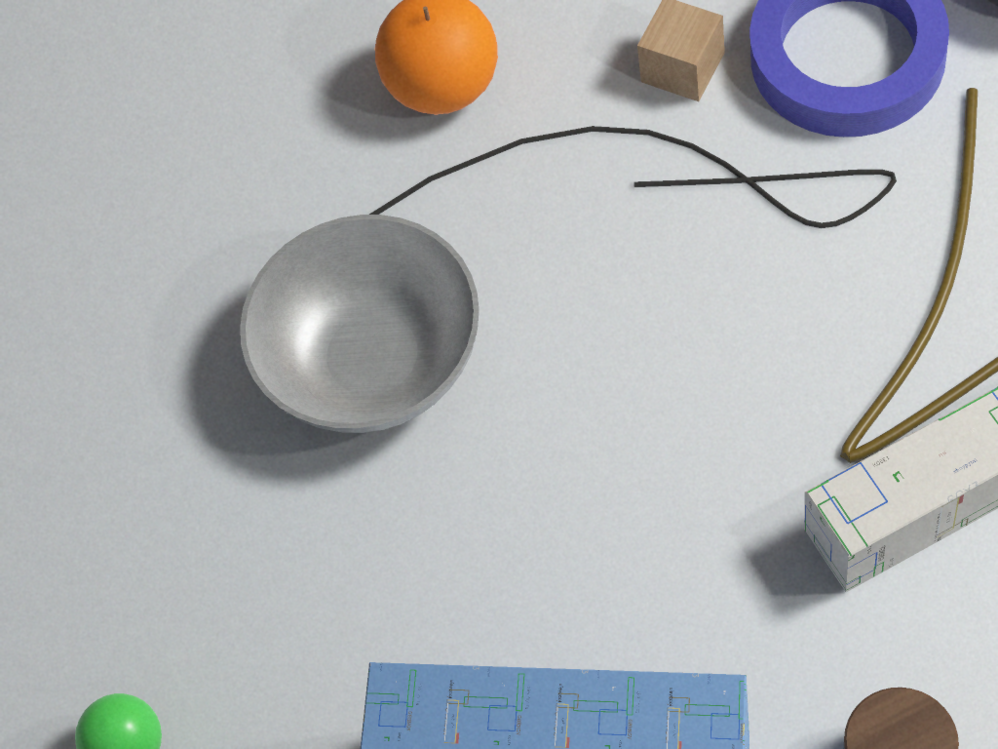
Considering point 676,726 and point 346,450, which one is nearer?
point 676,726

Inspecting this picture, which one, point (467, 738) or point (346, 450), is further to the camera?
point (346, 450)

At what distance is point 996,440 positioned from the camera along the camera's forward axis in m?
1.063

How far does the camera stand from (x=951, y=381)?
113.5 cm

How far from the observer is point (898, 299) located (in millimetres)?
1160

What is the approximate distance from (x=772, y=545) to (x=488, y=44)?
32.8 cm

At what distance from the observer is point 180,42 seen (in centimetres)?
129.5

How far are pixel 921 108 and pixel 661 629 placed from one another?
34.1cm

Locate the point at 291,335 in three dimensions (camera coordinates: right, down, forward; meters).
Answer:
(-0.114, -0.021, 1.180)

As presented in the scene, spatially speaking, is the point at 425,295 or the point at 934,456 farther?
the point at 425,295

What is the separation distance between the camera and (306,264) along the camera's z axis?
1182 mm

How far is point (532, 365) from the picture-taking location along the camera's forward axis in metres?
1.169

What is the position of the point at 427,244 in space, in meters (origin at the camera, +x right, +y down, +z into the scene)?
(-0.039, -0.071, 1.169)

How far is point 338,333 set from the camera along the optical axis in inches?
46.75

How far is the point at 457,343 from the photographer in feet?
3.805

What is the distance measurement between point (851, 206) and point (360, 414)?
29.5 cm

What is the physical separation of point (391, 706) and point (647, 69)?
42.6cm
